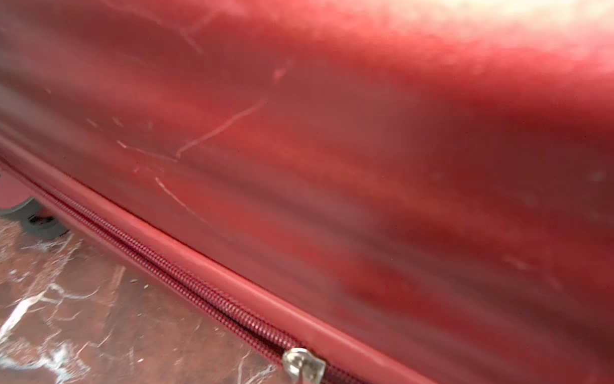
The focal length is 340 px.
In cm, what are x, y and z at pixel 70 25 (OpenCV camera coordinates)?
(-5.2, -3.3, 7.4)

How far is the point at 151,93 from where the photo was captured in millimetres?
72

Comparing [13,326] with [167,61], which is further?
[13,326]

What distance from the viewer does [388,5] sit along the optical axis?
0.049 meters

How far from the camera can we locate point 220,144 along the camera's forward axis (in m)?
0.070

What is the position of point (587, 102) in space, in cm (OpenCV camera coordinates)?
(3.5, -1.0, 4.4)

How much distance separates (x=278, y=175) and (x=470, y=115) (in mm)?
35

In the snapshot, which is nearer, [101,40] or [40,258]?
[101,40]

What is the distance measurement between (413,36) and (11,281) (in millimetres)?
366

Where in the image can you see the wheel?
(13, 199)

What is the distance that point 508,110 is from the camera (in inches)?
1.85

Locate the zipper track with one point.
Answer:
(192, 288)

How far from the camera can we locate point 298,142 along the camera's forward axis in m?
0.061

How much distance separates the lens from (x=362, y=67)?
0.052 meters

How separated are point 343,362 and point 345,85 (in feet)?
0.247

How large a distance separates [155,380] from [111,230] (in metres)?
0.139

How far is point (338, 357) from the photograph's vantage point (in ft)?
0.316

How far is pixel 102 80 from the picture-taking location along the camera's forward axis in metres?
0.077

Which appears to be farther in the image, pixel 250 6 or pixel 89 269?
pixel 89 269
